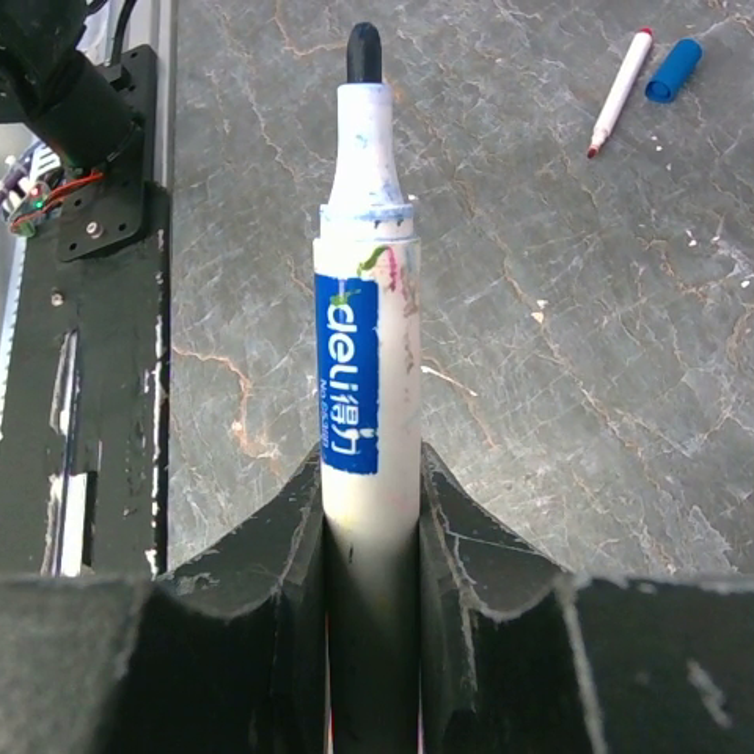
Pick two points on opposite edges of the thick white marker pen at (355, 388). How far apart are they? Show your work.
Physical size ≈ 1.4 cm
Edges: (320, 389), (420, 387)
Apparent size = √((420 − 320)² + (389 − 387)²) = 100 px
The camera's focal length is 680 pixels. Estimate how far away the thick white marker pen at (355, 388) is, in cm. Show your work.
Distance = focal length × physical size / apparent size = 680 × 1.4 / 100 = 9.5 cm
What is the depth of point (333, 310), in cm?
9.0
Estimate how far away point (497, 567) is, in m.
0.080
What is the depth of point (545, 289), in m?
0.332
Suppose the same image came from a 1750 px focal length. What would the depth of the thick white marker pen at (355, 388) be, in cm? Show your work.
Distance = focal length × physical size / apparent size = 1750 × 1.4 / 100 = 24.5 cm
